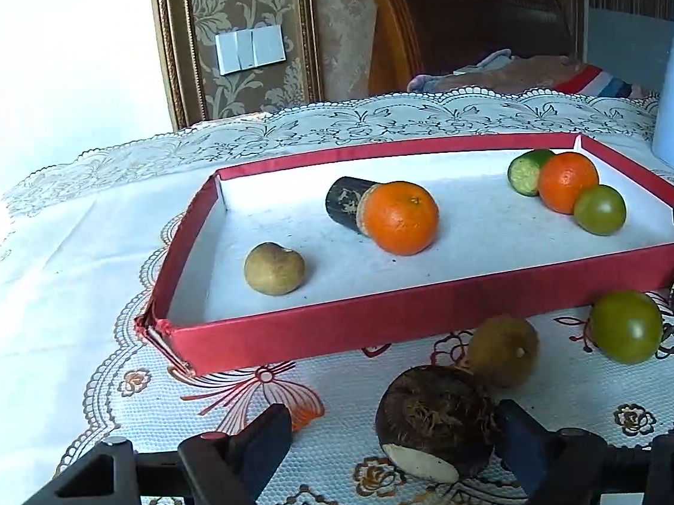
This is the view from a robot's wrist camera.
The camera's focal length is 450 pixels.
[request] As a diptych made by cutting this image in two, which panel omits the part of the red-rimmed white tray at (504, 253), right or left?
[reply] left
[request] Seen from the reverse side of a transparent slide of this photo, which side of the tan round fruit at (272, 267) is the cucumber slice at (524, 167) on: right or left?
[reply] left
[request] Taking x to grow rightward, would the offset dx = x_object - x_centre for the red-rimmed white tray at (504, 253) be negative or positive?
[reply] positive
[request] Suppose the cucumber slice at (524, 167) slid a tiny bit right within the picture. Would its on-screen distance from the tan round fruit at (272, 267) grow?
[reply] yes
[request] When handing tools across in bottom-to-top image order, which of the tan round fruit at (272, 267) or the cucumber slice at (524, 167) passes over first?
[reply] the tan round fruit
